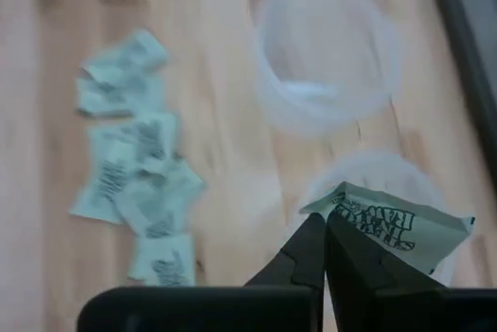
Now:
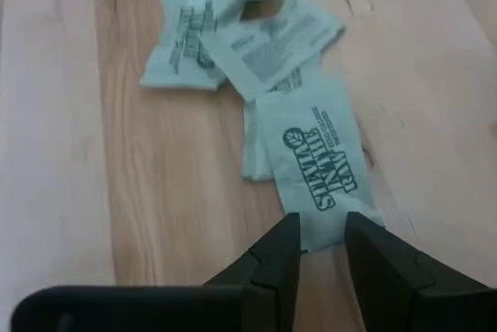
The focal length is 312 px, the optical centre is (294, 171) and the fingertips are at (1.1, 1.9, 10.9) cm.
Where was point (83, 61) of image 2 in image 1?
[31, 188]
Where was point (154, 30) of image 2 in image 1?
[84, 173]
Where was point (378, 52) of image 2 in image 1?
[221, 204]
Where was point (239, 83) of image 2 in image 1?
[132, 221]
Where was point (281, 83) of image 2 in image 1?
[160, 222]
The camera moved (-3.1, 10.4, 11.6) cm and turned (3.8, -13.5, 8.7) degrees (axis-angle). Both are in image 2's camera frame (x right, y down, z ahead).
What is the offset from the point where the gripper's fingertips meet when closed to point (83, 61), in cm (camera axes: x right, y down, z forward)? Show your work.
Same point in image 1: (31, 188)
Lens distortion: small
Corrected for the turn = (31, 188) rotated by (-3.8, 13.5, -8.7) degrees = (142, 234)
Disparity in y = 234 - 61 = 173 px
Pixels from centre = 234 - 171 = 63 px
Depth = (focal length × move down - pixels from centre × move ahead) / disparity = (312 × 10.4 - 63 × 11.6) / 173 = (3244.8 - 730.8) / 173 = 2514 / 173 = 14.5 cm
Right of the camera = (x - centre x) × depth / focal length = (83 - 294) × 14.5 / 312 = -9.8 cm
Down from the camera = (y - centre y) × depth / focal length = (61 - 171) × 14.5 / 312 = -5.1 cm
From the fingertips = (right, down, depth) - fingertips = (-9.8, -5.1, 14.5) - (1.1, 1.9, 10.9) = (-10.9, -7.0, 3.6) cm
Is that point where the fingertips would close? no
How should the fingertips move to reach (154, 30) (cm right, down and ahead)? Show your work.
Same point in image 1: (84, 173)
Lens distortion: small
Corrected for the turn = (84, 173) rotated by (-3.8, 13.5, -8.7) degrees = (180, 215)
Disparity in y = 215 - 30 = 185 px
Pixels from centre = 215 - 171 = 44 px
Depth = (focal length × move down - pixels from centre × move ahead) / disparity = (312 × 10.4 - 44 × 11.6) / 185 = (3244.8 - 510.4) / 185 = 2734.4 / 185 = 14.8 cm
Right of the camera = (x - centre x) × depth / focal length = (154 - 294) × 14.8 / 312 = -6.6 cm
Down from the camera = (y - centre y) × depth / focal length = (30 - 171) × 14.8 / 312 = -6.7 cm
From the fingertips = (right, down, depth) - fingertips = (-6.6, -6.7, 14.8) - (1.1, 1.9, 10.9) = (-7.7, -8.6, 3.9) cm
Is that point where the fingertips would close? no
